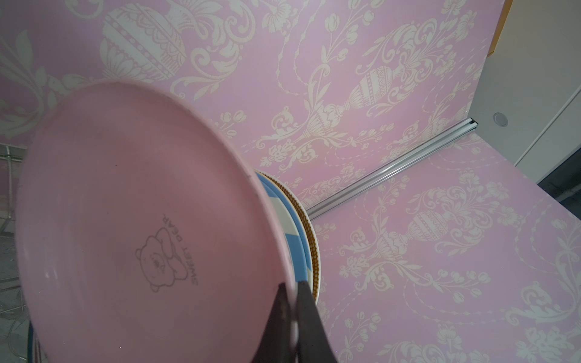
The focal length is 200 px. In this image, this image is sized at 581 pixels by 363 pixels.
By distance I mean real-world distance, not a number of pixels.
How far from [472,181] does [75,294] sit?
0.803 m

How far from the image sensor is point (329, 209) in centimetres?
71.7

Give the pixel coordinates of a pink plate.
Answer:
[141,204]

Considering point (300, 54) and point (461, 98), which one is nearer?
point (300, 54)

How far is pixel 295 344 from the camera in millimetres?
64

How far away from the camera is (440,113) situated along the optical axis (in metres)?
0.565

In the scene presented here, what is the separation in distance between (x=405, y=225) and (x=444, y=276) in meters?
0.145

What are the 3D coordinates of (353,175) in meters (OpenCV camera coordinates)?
(0.202, -0.008, 0.657)

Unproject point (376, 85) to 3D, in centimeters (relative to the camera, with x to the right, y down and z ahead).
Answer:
(18.0, -18.0, 42.4)

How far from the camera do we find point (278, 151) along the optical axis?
470mm

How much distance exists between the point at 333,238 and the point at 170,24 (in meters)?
0.642

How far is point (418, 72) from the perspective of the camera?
1.431ft

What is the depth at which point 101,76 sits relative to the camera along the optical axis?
26.3 centimetres

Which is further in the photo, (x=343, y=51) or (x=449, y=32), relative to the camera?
(x=449, y=32)

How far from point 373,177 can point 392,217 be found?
0.133 metres

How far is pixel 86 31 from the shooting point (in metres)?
0.230

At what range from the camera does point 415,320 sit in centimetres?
51.9

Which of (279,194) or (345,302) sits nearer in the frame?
(279,194)
